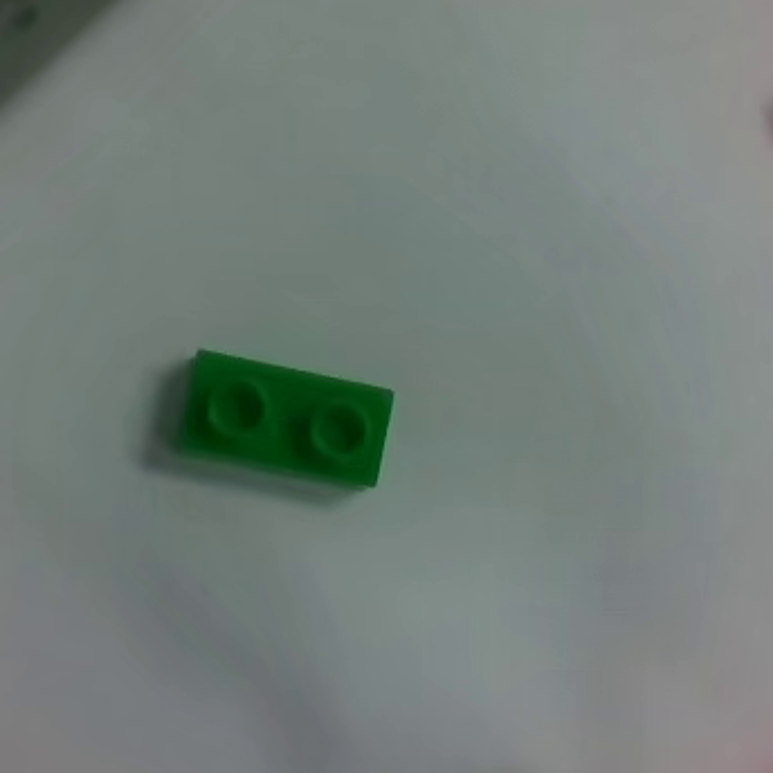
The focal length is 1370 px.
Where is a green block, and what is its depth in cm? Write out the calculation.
Pixel: (268, 416)
Edges: (188, 400), (382, 439)
Apparent span = √((382 − 188)² + (439 − 400)²) = 198 px
True span ≈ 3.0 cm
Depth = focal length × true span / apparent span = 1370 × 3.0 / 198 = 20.8 cm
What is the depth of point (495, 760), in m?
0.213
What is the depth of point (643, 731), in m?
0.216
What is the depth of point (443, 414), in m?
0.217
